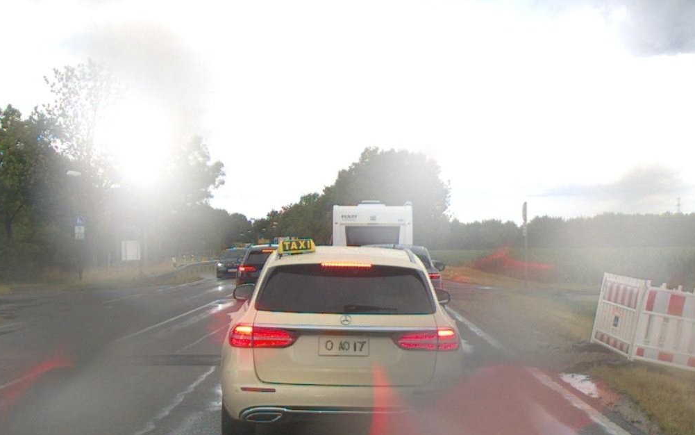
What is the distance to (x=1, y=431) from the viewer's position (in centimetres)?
922

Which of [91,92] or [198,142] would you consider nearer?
[91,92]

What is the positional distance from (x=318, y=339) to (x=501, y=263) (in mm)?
72805

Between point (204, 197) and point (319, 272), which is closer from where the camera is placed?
point (319, 272)

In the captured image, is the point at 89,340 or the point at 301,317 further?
the point at 89,340

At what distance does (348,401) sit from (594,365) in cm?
796

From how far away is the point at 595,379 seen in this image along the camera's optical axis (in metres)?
13.0

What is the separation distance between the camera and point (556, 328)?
2166 cm

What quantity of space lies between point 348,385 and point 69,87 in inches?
2317

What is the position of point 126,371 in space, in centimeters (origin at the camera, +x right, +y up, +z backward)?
(-273, -180, -1383)

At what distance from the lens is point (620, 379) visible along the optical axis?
494 inches

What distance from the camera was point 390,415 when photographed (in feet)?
24.7

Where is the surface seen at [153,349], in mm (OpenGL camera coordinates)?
(-2883, -1863, -16714)

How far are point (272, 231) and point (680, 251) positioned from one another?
138ft

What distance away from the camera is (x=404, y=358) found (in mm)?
7591

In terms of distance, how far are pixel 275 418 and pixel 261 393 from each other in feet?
0.61

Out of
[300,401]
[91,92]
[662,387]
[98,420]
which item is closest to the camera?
[300,401]

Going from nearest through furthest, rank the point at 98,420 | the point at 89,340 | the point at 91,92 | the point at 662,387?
the point at 98,420 < the point at 662,387 < the point at 89,340 < the point at 91,92

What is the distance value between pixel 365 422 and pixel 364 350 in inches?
18.3

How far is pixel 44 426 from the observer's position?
9517mm

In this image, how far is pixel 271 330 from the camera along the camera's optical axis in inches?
298

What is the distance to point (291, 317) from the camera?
25.0ft

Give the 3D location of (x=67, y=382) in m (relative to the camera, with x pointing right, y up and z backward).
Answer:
(-3.13, -1.76, -12.54)
